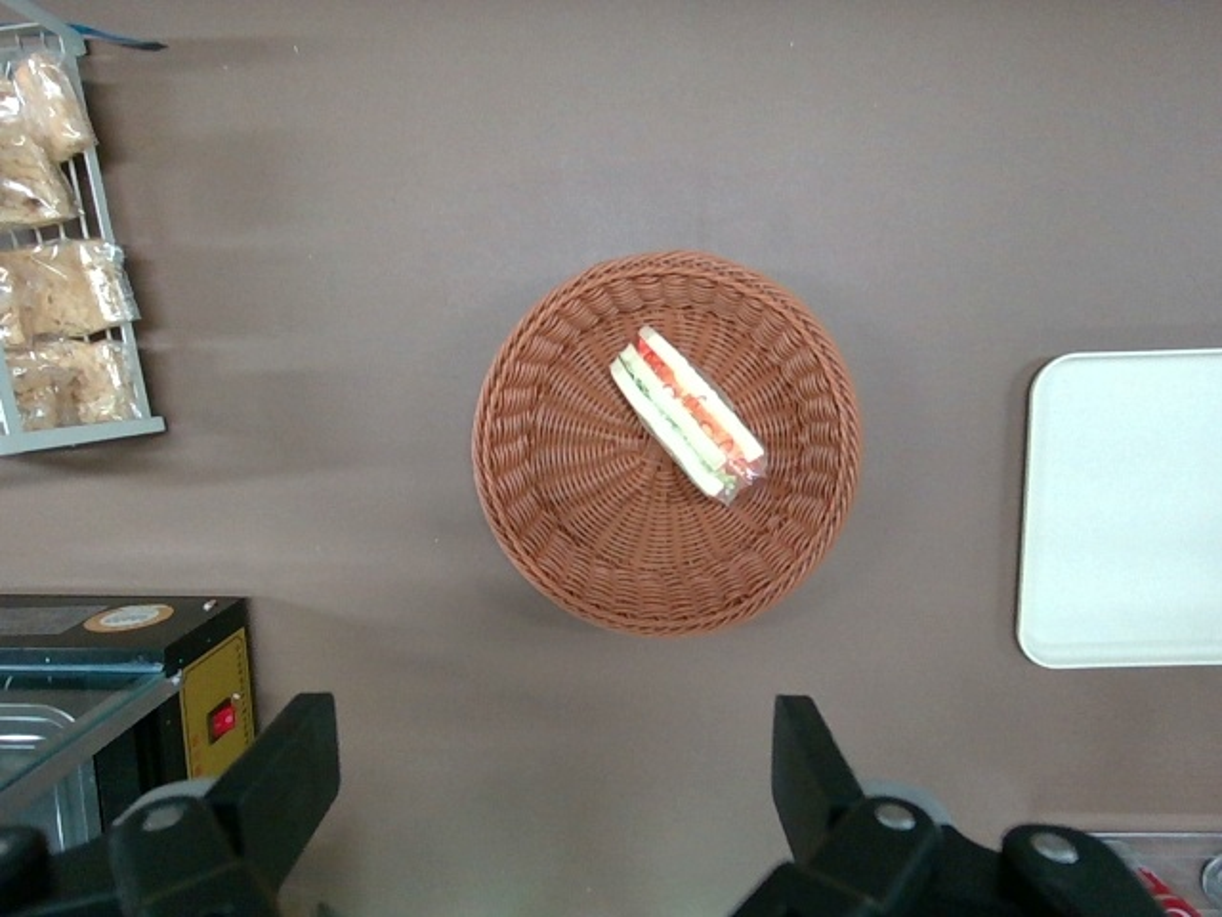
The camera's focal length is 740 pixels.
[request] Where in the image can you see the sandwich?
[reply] column 688, row 413
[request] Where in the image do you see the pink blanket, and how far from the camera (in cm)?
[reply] I can't tell, because I don't see any pink blanket.
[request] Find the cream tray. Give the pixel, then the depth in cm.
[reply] column 1127, row 505, 61 centimetres
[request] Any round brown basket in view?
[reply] yes
